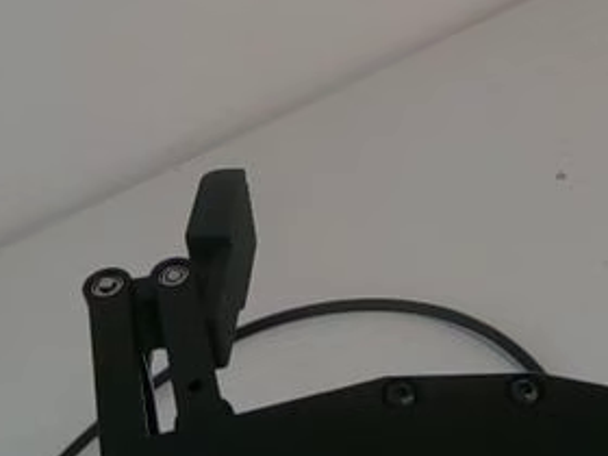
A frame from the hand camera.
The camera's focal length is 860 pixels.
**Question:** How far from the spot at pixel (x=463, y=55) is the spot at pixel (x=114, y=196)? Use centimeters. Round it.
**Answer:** 24 centimeters

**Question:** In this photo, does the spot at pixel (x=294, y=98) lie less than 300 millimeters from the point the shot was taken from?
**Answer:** No

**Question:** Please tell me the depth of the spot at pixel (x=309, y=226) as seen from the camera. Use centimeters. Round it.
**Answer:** 46 centimeters

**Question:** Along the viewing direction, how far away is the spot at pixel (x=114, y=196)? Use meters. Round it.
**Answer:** 0.52 meters

